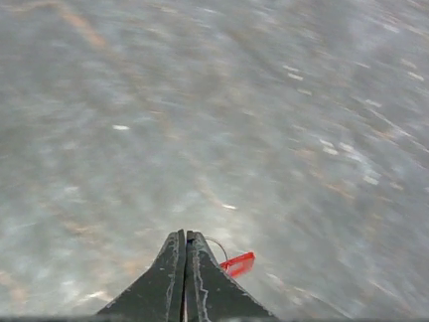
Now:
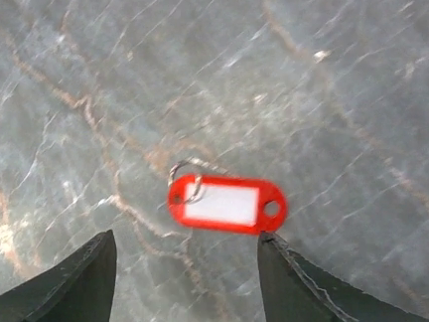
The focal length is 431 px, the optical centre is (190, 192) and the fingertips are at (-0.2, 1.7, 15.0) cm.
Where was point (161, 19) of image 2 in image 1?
[138, 181]
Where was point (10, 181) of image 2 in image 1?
[26, 281]
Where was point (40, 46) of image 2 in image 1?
[58, 192]
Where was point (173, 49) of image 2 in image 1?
[144, 200]
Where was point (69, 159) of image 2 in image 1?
[69, 266]
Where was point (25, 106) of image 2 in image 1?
[42, 231]
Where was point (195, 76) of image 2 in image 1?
[157, 216]
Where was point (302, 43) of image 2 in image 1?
[220, 200]
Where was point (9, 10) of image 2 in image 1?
[37, 169]
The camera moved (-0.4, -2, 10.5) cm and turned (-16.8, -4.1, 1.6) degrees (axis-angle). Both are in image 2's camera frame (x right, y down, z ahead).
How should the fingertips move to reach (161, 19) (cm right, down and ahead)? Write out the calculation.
Match in image 1: (138, 181)
Lens distortion: small
With the camera's turn undone = (138, 181) rotated by (16.8, 4.1, -1.6) degrees = (165, 51)
Parallax in y = 51 − 19 = 32 px
Pixels from centre = 51 − 192 = -141 px
Depth = (focal length × move down − pixels from centre × move ahead) ÷ parallax = (431 × (-2) − (-141) × 10.5) ÷ 32 = (-862 − (-1480.5)) ÷ 32 = 618.5 ÷ 32 = 19.3 cm
Right of the camera = (x − centre x) × depth ÷ focal length = (161 − 190) × 19.3 ÷ 431 = -1.3 cm
Down from the camera = (y − centre y) × depth ÷ focal length = (19 − 192) × 19.3 ÷ 431 = -7.7 cm
Offset = (right, down, depth) − fingertips = (-1.3, -7.7, 19.3) − (-0.2, 1.7, 15.0) = (-1.1, -9.4, 4.3) cm
Would closing now pinch that exact spot? no
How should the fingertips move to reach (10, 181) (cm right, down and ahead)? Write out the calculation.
Match in image 1: (26, 281)
Lens distortion: small
With the camera's turn undone = (26, 281) rotated by (16.8, 4.1, -1.6) degrees = (64, 157)
Parallax in x = 64 − 10 = 54 px
Pixels from centre = 64 − 190 = -126 px
Depth = (focal length × move right − pixels from centre × move ahead) ÷ parallax = (431 × (-0.4) − (-126) × 10.5) ÷ 54 = (-172.4 − (-1323)) ÷ 54 = 1150.6 ÷ 54 = 21.3 cm
Right of the camera = (x − centre x) × depth ÷ focal length = (10 − 190) × 21.3 ÷ 431 = -8.9 cm
Down from the camera = (y − centre y) × depth ÷ focal length = (181 − 192) × 21.3 ÷ 431 = -0.5 cm
Offset = (right, down, depth) − fingertips = (-8.9, -0.5, 21.3) − (-0.2, 1.7, 15.0) = (-8.7, -2.2, 6.3) cm
Would closing now pinch that exact spot? no
